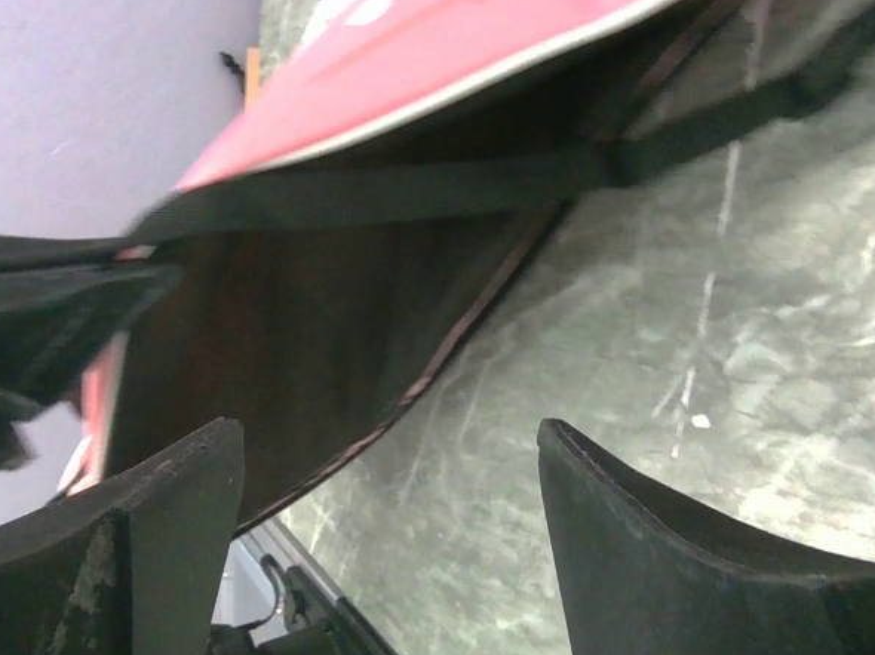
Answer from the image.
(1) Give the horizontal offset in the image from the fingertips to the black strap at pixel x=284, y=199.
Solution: left: 4.0 centimetres
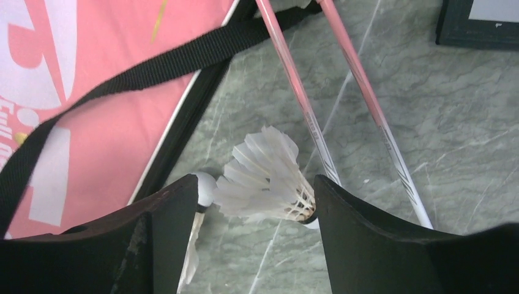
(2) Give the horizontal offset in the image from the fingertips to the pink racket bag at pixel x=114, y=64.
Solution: left: 9.5 centimetres
